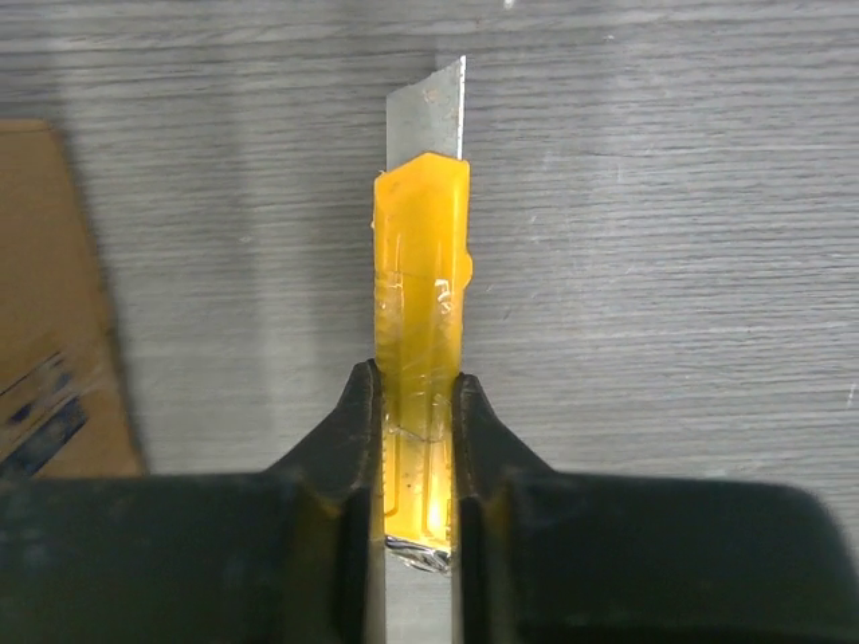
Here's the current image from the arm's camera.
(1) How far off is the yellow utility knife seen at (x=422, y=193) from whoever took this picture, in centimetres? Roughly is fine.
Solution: 12 cm.
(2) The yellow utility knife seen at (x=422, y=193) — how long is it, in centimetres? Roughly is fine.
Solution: 13 cm.
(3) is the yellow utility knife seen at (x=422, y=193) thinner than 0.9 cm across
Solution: No.
